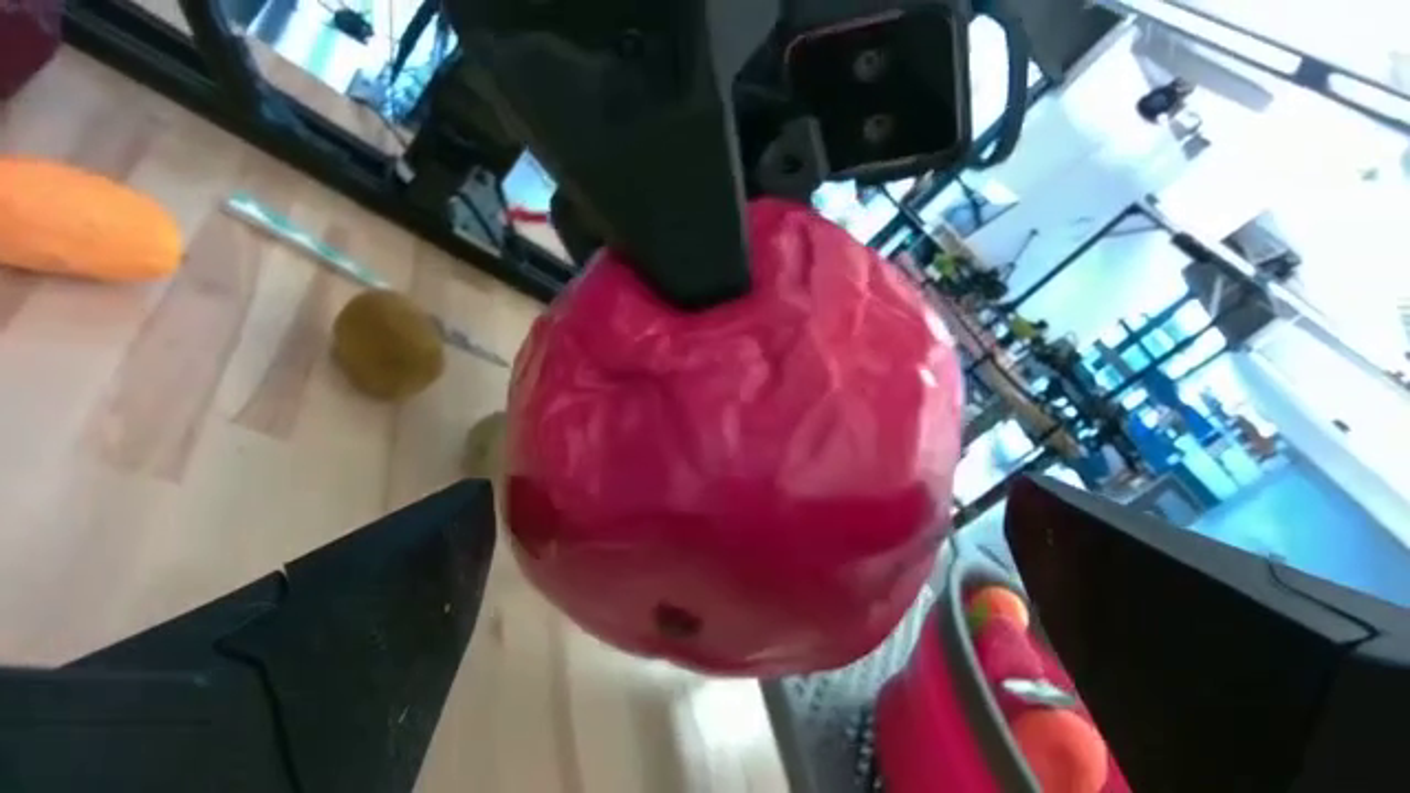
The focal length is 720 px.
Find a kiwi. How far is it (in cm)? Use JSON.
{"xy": [388, 353], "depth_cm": 44.6}
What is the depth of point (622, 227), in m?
0.109
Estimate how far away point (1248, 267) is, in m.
3.643
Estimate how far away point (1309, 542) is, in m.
3.550
